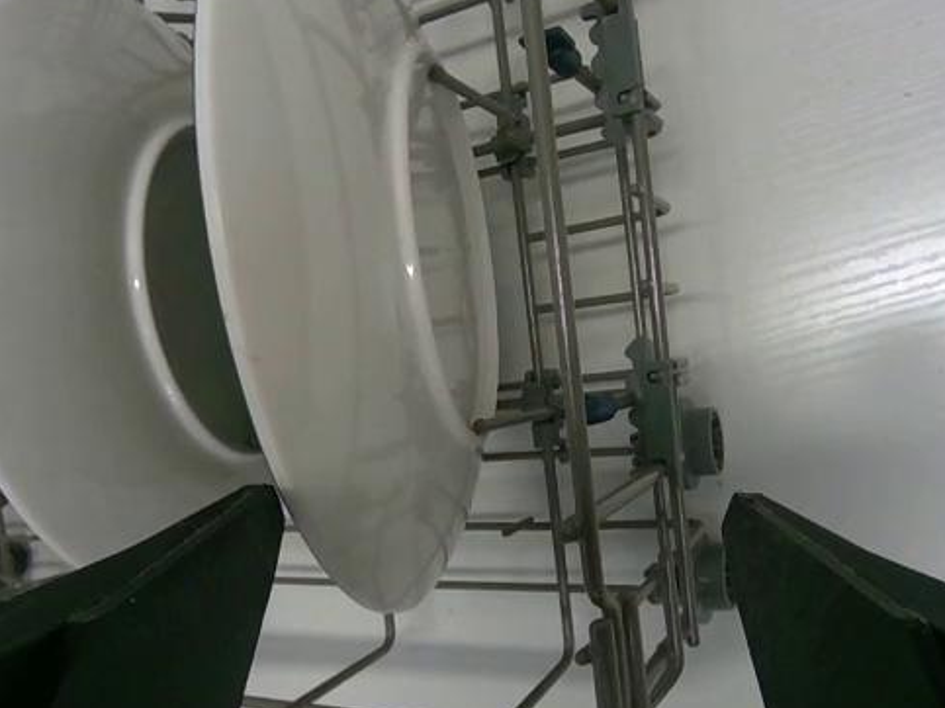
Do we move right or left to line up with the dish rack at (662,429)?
right
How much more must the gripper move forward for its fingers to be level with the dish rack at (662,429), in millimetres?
~70 millimetres
